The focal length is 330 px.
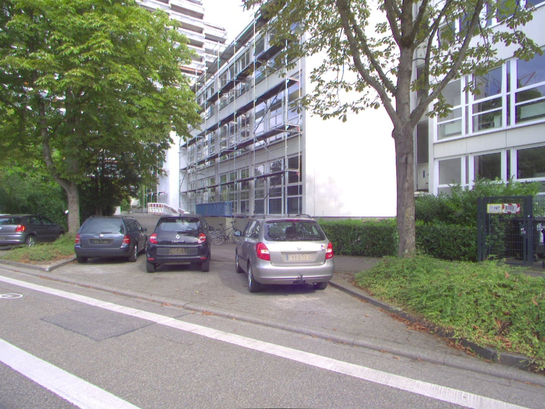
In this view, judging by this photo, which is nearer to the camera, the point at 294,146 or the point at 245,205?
the point at 294,146

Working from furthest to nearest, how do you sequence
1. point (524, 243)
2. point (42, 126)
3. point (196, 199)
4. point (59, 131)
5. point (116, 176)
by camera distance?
point (196, 199)
point (116, 176)
point (59, 131)
point (42, 126)
point (524, 243)

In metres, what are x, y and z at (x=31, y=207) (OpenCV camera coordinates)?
(-18.08, 0.21, 25.35)

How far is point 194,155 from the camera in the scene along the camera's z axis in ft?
99.5

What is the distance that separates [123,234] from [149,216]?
18.9m

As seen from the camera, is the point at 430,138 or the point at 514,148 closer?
the point at 514,148

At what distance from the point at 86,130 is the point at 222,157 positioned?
35.6ft

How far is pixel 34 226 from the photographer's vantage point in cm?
1450

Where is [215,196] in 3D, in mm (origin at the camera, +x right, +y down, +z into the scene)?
(-4656, -591, 27189)

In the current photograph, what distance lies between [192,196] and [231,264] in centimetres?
2179

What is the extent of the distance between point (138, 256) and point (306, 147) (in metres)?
8.37

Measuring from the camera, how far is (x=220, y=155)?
73.0 ft

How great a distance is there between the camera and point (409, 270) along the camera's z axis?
6306mm

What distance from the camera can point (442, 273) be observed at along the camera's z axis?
5.36 meters

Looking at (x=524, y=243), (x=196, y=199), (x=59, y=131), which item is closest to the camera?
(x=524, y=243)

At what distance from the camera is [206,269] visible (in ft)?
29.7

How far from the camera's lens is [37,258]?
33.6 feet

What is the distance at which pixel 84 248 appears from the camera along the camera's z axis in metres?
9.83

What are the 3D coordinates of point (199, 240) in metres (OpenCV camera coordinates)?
(-1.92, 0.90, 8.85)

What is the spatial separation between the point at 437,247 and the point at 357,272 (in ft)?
10.1

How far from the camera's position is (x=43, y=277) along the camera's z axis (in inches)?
327

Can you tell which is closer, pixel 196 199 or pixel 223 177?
pixel 223 177

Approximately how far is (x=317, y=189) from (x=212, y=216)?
11.1m
